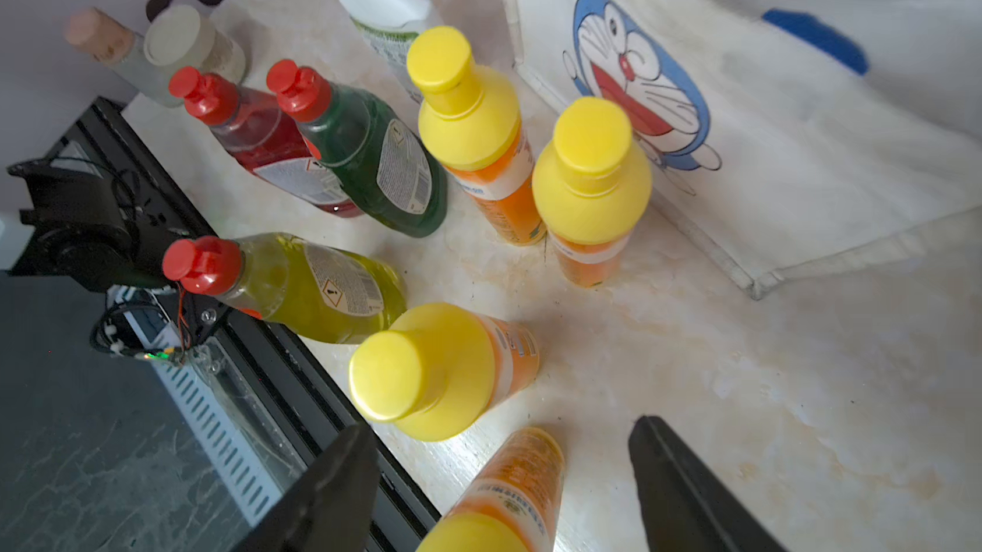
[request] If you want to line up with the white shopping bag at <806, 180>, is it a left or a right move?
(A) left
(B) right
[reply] (B)
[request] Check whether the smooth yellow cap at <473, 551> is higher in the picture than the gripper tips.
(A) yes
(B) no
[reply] (B)
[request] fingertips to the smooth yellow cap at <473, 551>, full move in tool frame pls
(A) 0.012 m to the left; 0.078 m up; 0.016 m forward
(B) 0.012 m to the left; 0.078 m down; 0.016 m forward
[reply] (B)
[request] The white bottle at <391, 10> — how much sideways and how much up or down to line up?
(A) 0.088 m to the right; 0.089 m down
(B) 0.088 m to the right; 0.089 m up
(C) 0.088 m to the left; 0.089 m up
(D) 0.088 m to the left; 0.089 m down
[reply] (C)
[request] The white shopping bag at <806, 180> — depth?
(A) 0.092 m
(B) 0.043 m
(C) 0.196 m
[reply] (C)
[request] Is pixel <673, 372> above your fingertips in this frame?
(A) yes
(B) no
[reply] (A)
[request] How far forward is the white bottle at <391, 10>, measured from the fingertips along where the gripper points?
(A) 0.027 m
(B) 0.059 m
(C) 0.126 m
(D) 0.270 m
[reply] (D)
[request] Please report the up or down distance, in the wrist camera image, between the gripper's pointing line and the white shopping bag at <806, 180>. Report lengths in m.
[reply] 0.018 m up
